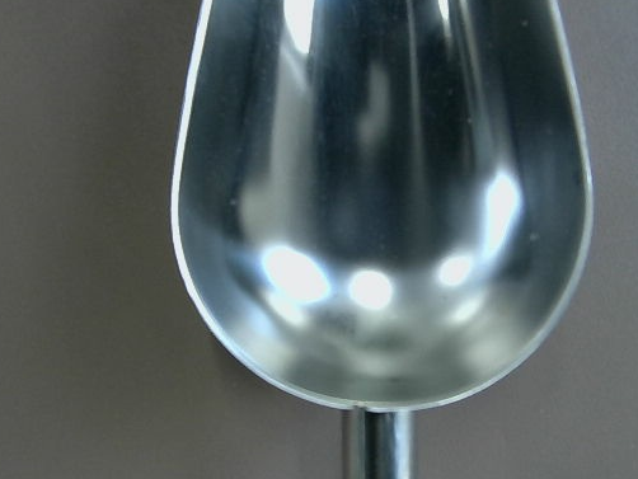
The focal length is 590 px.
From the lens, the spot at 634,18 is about 17.1 cm away.
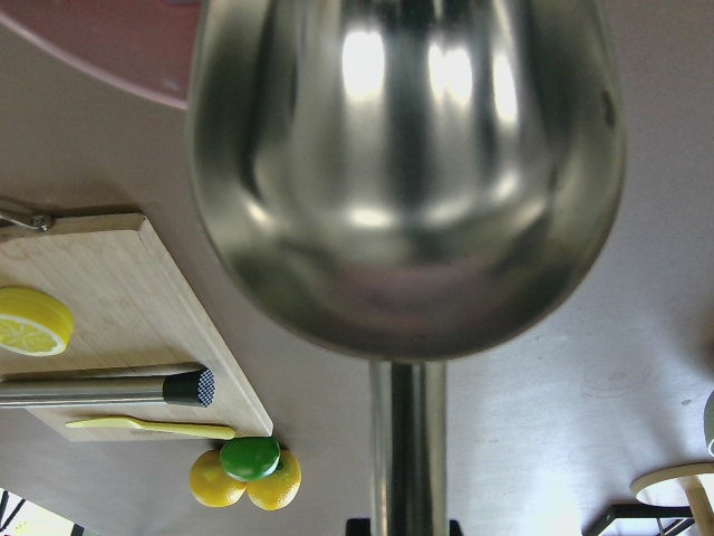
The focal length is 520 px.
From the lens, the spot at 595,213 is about 13.2 cm away.
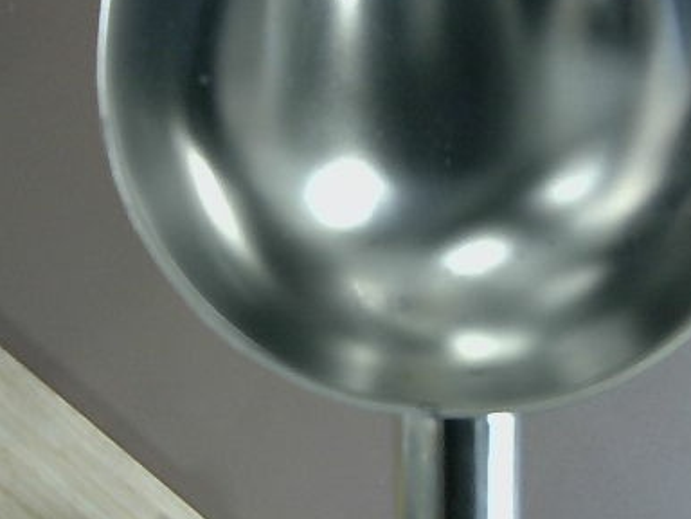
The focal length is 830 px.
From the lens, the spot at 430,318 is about 12.4 cm away.
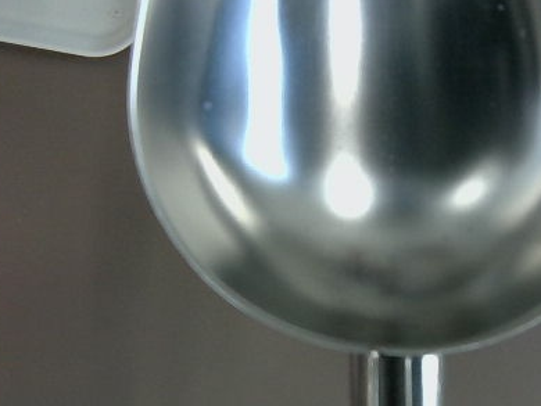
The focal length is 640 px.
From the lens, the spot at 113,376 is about 46.4 cm away.
